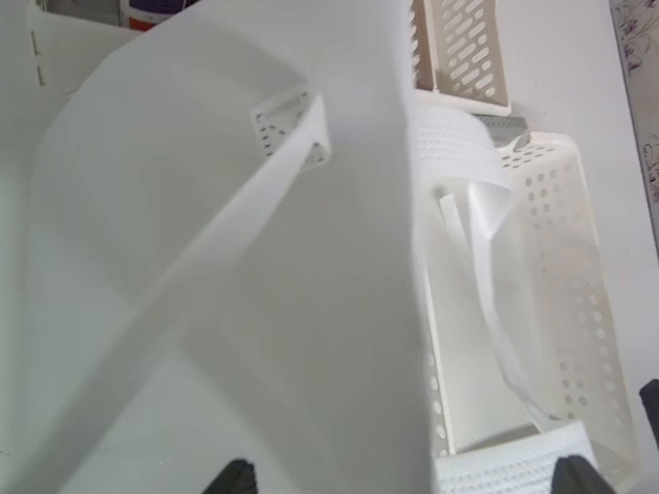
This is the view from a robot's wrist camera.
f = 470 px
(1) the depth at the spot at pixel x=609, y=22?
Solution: From where the picture was taken, the spot at pixel x=609, y=22 is about 63.0 cm away.
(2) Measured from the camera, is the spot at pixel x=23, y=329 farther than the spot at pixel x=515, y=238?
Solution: no
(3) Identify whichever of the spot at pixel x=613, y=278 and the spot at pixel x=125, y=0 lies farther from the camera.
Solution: Looking at the spot at pixel x=613, y=278 and the spot at pixel x=125, y=0, the one further back is the spot at pixel x=613, y=278.
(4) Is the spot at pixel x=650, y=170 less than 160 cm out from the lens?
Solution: yes
